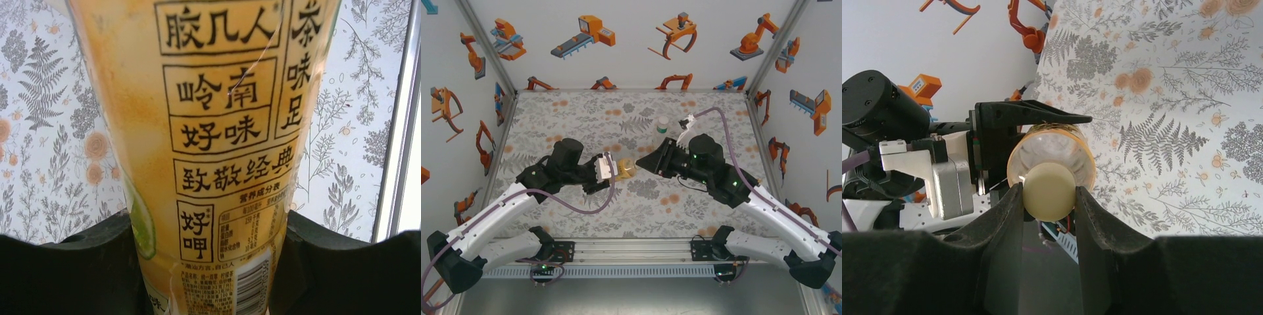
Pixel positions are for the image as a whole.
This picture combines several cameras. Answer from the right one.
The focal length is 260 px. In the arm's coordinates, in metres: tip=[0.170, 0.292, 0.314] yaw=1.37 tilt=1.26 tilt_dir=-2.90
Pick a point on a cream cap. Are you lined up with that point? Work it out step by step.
Cream cap: pixel (1049, 189)
Going straight down, the gripper lands at: (1242, 196)
Error right in the picture ≈ 0.009 m, ignoring height (the point only appears left of the landing spot because of the viewpoint)
Error up in the picture ≈ 0.000 m
Picture right, in the arm's axes = (cos(yaw), sin(yaw)) = (cos(1.37), sin(1.37)) = (0.199, 0.980)
Picture up, in the arm's axes = (-sin(yaw), cos(yaw)) = (-0.980, 0.199)
Move = error right * picture right + error up * picture up = 0.009 * (0.199, 0.980) + 0.000 * (-0.980, 0.199) = (0.002, 0.009) m
New position = tip + move = (0.170, 0.292) + (0.002, 0.009) = (0.172, 0.301) m
Distance to move = sqrt(0.002^2 + 0.009^2) = 0.009 m
Lined up (within 0.02 m)? 0.009 < 0.02, so yes
